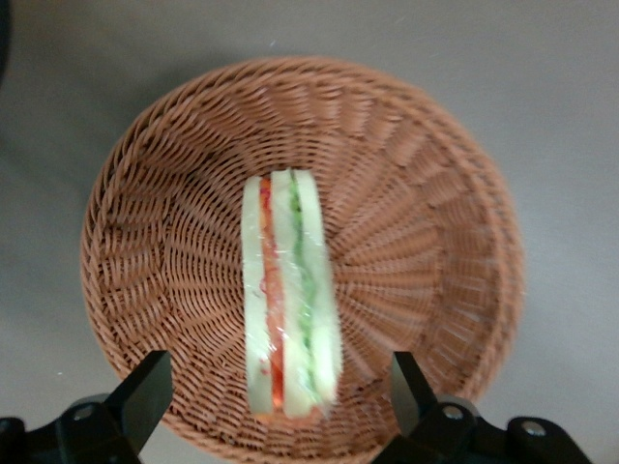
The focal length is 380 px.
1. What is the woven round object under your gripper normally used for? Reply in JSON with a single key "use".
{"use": "holding or serving items such as bread or fruit"}
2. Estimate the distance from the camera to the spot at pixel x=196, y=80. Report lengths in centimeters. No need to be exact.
22 centimeters, roughly.
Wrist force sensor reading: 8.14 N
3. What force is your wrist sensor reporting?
My wrist force sensor is reporting 8.14 N.
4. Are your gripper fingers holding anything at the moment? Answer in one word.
No
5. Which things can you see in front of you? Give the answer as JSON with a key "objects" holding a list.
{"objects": ["wrapped sandwich", "wicker basket", "black gripper fingers", "grey surface"]}
